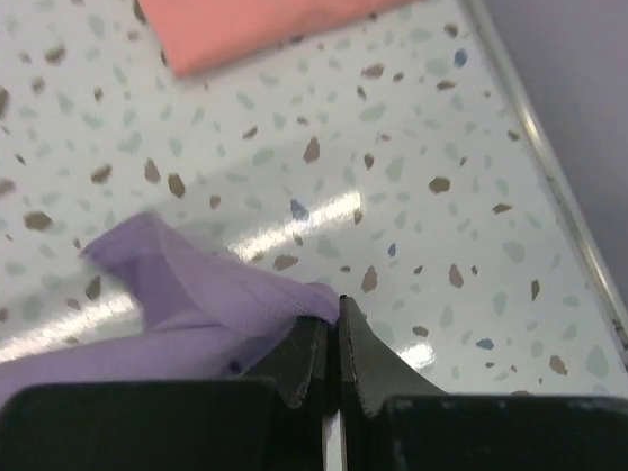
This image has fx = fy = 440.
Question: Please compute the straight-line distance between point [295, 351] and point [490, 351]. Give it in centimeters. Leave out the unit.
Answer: 32.1

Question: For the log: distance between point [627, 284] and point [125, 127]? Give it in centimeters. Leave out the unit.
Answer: 47.3

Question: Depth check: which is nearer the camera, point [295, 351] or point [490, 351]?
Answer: point [295, 351]

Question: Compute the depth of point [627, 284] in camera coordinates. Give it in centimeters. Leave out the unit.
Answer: 39.9

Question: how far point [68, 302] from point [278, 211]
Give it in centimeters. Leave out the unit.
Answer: 18.2

